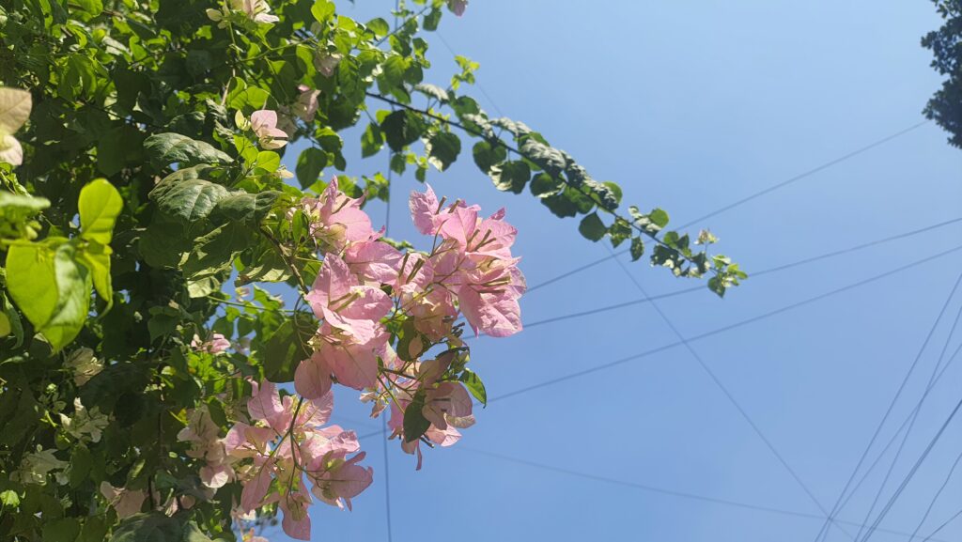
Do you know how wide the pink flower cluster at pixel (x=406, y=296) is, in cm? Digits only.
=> 12.9
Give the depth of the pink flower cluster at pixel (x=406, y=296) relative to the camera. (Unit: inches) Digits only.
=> 23.8
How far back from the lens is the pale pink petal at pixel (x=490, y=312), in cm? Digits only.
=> 60.5
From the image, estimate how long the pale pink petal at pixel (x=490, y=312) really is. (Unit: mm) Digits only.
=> 43
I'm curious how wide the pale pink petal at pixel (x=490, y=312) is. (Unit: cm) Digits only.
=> 2.8
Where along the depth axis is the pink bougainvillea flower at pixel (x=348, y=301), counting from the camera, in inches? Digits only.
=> 22.1
